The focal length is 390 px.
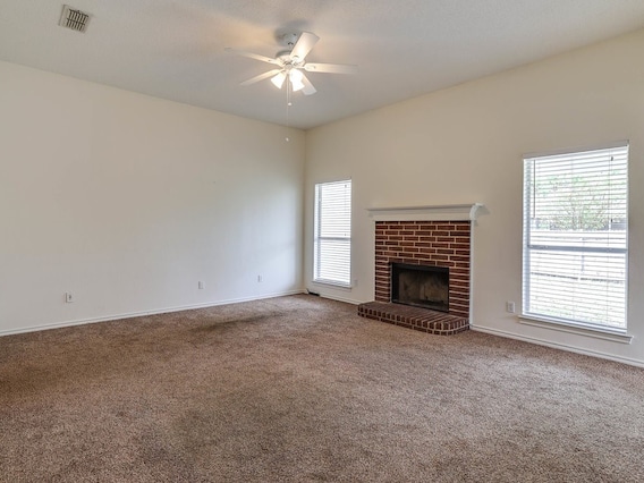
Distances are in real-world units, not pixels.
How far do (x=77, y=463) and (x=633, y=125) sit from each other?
4737 mm

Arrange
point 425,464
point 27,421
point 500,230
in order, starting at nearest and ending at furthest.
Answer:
point 425,464 < point 27,421 < point 500,230

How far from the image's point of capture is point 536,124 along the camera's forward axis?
4063 millimetres

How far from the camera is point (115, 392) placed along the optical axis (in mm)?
2752

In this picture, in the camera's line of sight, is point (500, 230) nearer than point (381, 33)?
No

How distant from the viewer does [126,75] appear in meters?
4.43

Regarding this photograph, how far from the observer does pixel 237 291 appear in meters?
6.12

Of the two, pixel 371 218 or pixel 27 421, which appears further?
pixel 371 218

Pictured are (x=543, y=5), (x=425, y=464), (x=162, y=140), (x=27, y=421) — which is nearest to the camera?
(x=425, y=464)

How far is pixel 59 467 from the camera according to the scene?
6.22ft

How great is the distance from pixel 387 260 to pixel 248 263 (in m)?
2.21

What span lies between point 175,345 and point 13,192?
8.02ft

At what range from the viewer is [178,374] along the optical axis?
3.10 m

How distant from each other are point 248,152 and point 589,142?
14.6ft

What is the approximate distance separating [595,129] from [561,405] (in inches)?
100

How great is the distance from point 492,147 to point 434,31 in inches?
62.8

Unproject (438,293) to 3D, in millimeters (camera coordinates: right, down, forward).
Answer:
(1522, 677, 5153)

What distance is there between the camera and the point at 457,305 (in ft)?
15.6

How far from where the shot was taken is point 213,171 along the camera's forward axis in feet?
19.0

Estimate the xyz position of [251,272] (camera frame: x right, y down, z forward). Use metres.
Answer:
(-1.15, 0.50, 6.29)

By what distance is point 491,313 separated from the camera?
4.46 m

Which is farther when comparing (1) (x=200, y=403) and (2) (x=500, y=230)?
(2) (x=500, y=230)

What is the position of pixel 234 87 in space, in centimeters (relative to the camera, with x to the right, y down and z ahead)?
(-109, -190, 483)
